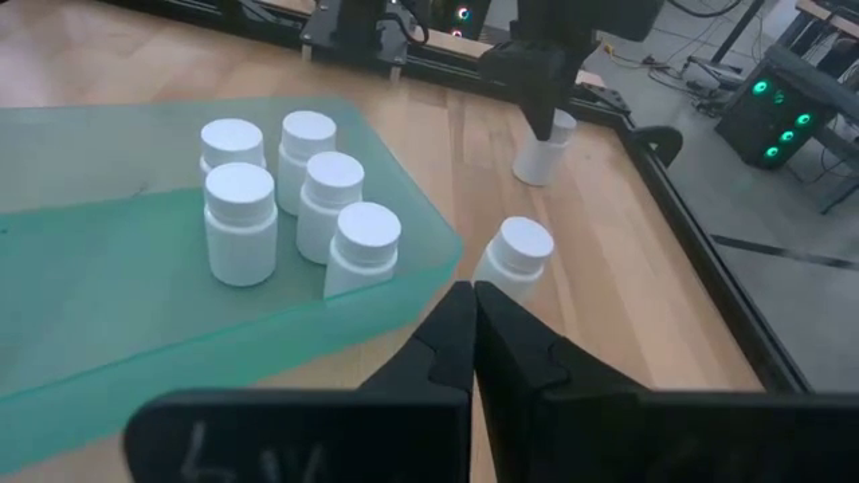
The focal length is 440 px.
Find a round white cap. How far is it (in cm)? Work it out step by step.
Pixel: (368, 222)
Endpoints: (337, 228), (398, 238)
Apparent size = √((398 - 337)² + (238 - 228)²) = 62 px
Actual size ≈ 3.4 cm
Depth = focal length · actual size / apparent size = 440 · 3.4 / 62 = 24.1 cm
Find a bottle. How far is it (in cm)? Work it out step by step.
Pixel: (363, 248)
Endpoints: (329, 247), (398, 256)
Apparent size = √((398 - 329)² + (256 - 247)²) = 70 px
Actual size ≈ 4.0 cm
Depth = focal length · actual size / apparent size = 440 · 4.0 / 70 = 25.1 cm
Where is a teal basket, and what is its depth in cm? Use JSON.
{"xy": [126, 328], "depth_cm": 24.1}
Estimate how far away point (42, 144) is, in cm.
25.9
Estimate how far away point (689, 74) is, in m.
3.735
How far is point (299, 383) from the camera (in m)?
0.246
